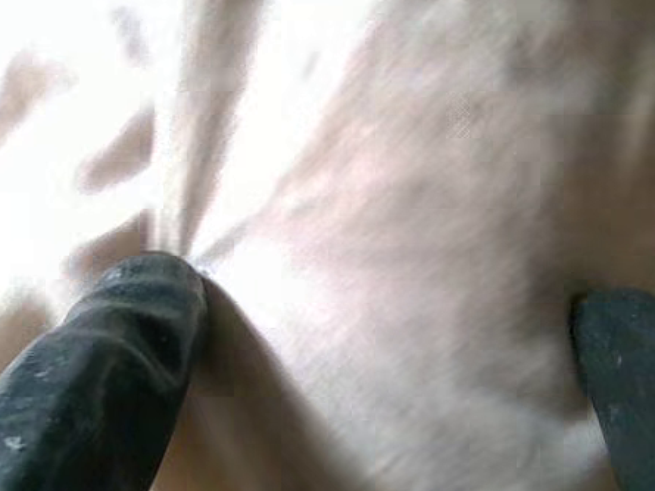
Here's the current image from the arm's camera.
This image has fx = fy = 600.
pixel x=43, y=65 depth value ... 0.109 meters
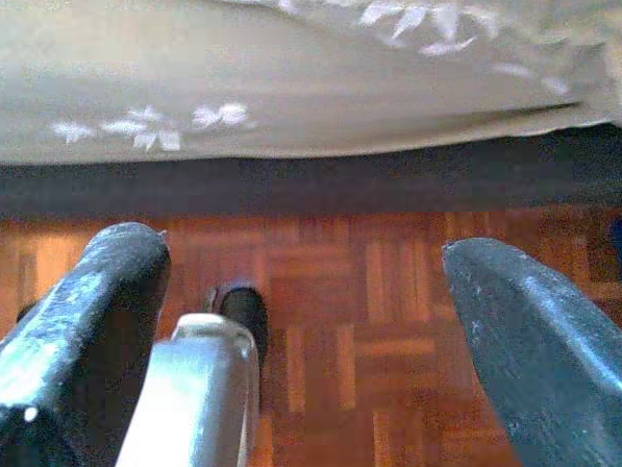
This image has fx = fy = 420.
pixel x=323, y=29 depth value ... 0.218 meters
